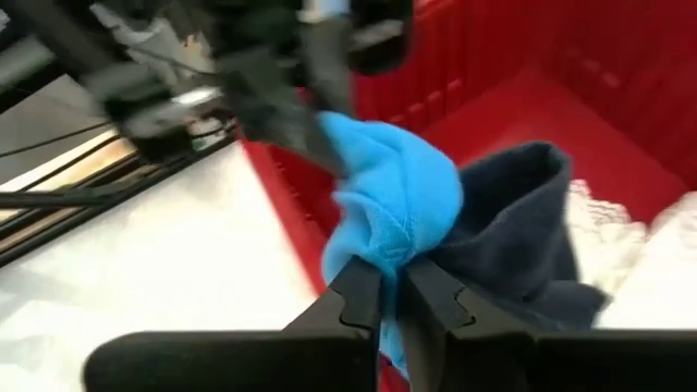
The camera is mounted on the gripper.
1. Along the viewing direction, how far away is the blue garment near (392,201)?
9.6 centimetres
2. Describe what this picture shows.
A gripper holds a bright blue piece of fabric above a red bin containing dark blue and white fabric, with another blurry mechanical arm or gripper at the top also touching the bright blue cloth.
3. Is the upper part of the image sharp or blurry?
Blurry
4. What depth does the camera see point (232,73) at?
18.0 centimetres
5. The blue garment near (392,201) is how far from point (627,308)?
39.2 centimetres
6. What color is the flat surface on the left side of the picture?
White
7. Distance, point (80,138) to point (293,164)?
56.3 centimetres
